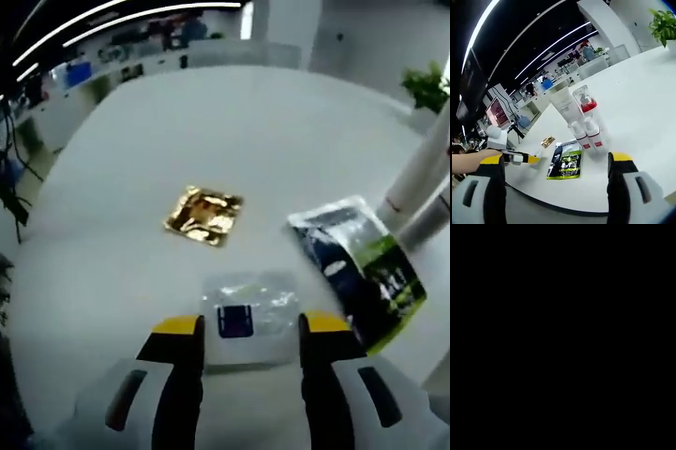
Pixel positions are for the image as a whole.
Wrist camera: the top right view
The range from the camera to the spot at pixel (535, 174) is 0.3 metres.
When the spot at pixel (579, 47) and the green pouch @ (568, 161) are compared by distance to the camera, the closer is the green pouch @ (568, 161).
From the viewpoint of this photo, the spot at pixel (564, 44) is 4.5 metres away.
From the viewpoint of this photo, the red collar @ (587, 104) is 0.2 metres away.
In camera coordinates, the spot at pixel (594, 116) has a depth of 0.2 metres.
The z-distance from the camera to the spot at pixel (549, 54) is 4.8 metres.
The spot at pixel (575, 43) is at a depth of 4.4 metres.
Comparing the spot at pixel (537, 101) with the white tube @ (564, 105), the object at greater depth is the spot at pixel (537, 101).
